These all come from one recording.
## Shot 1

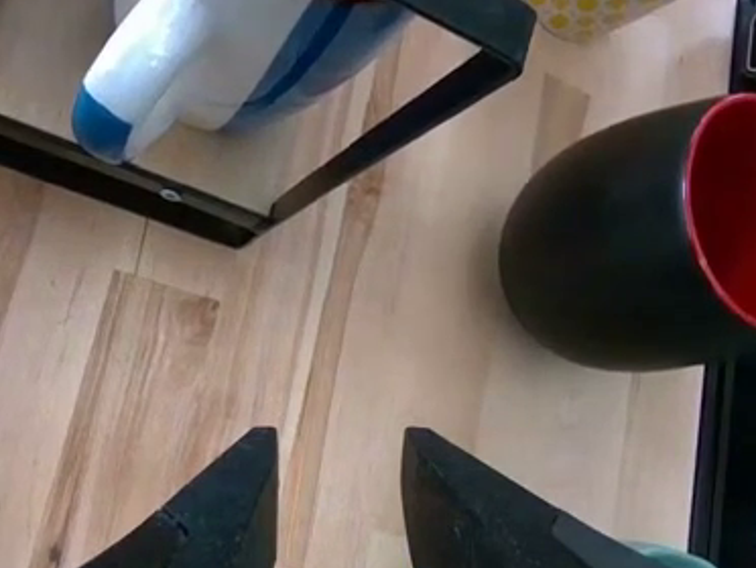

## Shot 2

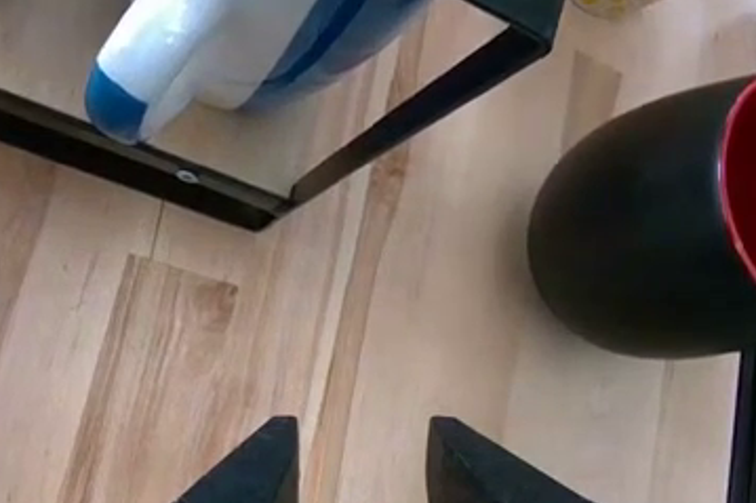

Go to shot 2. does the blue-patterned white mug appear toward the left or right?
left
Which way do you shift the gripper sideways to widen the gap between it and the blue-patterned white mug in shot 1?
right
